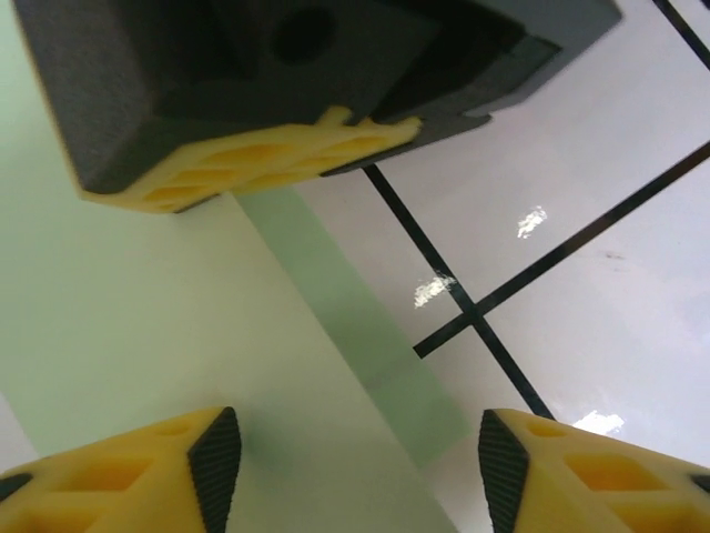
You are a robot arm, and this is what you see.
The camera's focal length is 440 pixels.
Q: How far is the white tile located at (599, 311) from the paper located at (122, 333)?
A: Close to 13.2 cm.
Q: What distance is the white tile located at (599, 311) from the camera at?
A: About 12.0 cm.
Q: the camera and the surface at (205, 332) more than 5.8 cm apart? Answer yes or no.
A: yes
Q: What's the as-the-crow-flies distance from the surface at (158, 204) to the surface at (373, 436)?
A: It's about 7.9 cm.
Q: whats closer to the camera the surface at (158, 204) or the surface at (446, 465)
A: Should be the surface at (158, 204).
Q: Find the depth of the paper located at (122, 333).
A: 12.1 cm or so.
Q: depth from camera for the surface at (81, 302)
A: The depth is 11.8 cm.
Q: From where this photo was taken, how far away is the surface at (450, 166)?
A: It's roughly 12.5 cm from the lens.
